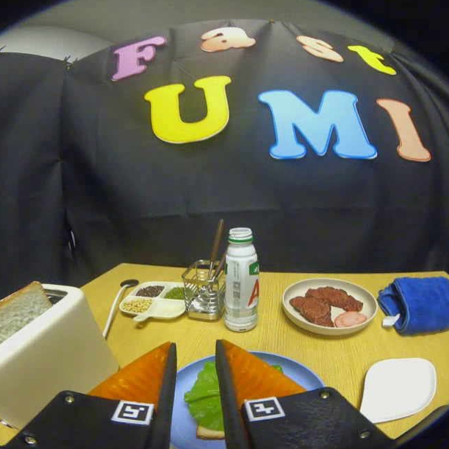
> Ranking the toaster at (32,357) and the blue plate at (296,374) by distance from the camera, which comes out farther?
blue plate
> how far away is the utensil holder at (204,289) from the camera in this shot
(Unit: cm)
43.5
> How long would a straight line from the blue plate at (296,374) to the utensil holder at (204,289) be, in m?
0.251
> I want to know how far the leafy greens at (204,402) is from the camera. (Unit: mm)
209
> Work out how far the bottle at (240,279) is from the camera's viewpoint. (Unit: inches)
13.7
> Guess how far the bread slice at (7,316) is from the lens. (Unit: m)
0.154
